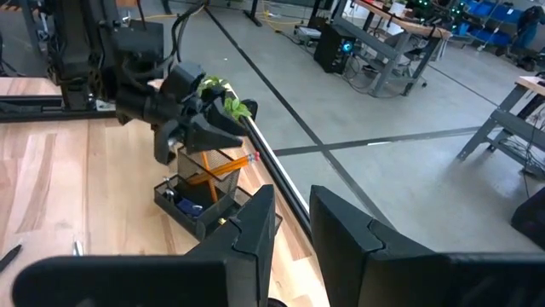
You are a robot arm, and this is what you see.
Which way in the frame, right or left, does the orange pencil @ (226, 166) need to be nudged to align with the gripper?
right
which way from the gripper is the organizer @ (200, 203) in the image, left or right?
left
